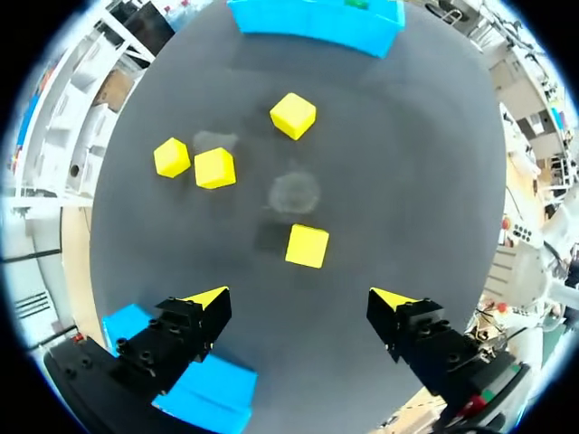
Prompt: i need the depth for the surface at (212,353)
Report lengths in centimetres. Return JSON.
Response: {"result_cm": 18.8}

Prompt: The surface at (337,353) is how far from the camera? Report lengths in centimetres. Return JSON.
Response: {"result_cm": 18.5}

Prompt: What's the 3D distance the surface at (141,168) to the surface at (212,353)? Report lengths in centimetres. Return JSON.
Response: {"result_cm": 26.6}

Prompt: Please report the distance between the lens and the surface at (448,276). Report lengths in centimetres. Return JSON.
Response: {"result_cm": 18.0}

Prompt: Please determine how far apart the surface at (337,281) and the surface at (409,155) are. Report lengths in centimetres. Return JSON.
Response: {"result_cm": 15.8}

Prompt: What is the distance between the camera and the surface at (194,288)? Report lengths in centimetres. Return JSON.
Response: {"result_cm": 18.6}

Prompt: distance camera the surface at (409,155)
Report lengths in centimetres. Return JSON.
Response: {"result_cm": 17.8}

